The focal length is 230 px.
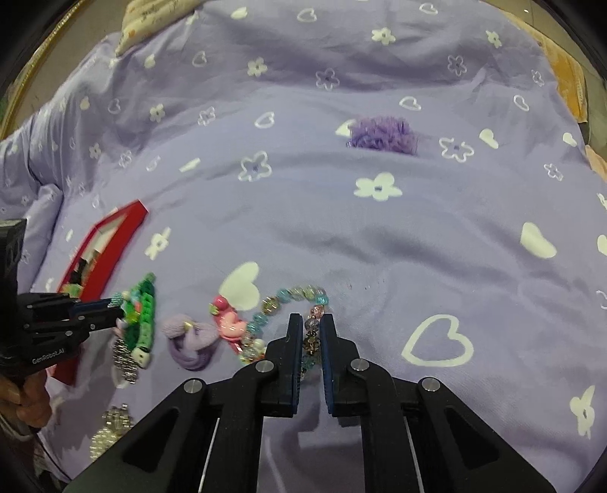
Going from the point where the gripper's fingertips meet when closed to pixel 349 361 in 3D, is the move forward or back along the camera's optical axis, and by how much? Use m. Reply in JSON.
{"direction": "back", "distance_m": 0.048}

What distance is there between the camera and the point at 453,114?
0.900 feet

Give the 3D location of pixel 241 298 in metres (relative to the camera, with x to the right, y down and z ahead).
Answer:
(-0.048, 0.027, 0.162)

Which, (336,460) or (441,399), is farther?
(336,460)

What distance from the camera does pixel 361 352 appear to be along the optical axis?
116mm

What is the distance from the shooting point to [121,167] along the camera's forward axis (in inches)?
15.56

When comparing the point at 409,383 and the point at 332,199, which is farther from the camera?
the point at 332,199

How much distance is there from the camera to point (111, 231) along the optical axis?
1.043ft

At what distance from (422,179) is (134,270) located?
32.1 centimetres

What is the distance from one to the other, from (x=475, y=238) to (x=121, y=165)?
665mm

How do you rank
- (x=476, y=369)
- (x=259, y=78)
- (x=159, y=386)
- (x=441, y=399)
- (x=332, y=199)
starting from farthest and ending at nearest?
(x=259, y=78)
(x=332, y=199)
(x=159, y=386)
(x=476, y=369)
(x=441, y=399)

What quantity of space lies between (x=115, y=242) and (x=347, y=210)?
11.80 inches

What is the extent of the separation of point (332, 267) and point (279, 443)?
11.6 cm

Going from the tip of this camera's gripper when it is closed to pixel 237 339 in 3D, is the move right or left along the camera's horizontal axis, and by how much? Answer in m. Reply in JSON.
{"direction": "left", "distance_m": 0.046}

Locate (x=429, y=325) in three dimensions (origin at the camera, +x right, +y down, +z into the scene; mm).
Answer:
(67, 36, 113)

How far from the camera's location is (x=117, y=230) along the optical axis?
0.794 feet

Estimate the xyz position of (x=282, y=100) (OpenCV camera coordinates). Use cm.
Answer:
(-4.6, -27.9, 33.8)

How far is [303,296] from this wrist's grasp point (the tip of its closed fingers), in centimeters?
2.3

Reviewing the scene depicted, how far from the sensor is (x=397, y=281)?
140 millimetres

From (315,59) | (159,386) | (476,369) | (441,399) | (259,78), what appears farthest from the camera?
(259,78)

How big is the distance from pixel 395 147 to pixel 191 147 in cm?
34.0

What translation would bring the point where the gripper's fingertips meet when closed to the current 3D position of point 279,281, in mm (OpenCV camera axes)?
(-22, -21, 33)

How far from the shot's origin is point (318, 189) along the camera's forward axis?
20.9 centimetres

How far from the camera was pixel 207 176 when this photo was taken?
277 mm

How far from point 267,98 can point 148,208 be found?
0.279 meters

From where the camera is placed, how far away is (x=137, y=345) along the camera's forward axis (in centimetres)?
14.6

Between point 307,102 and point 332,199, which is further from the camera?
point 307,102
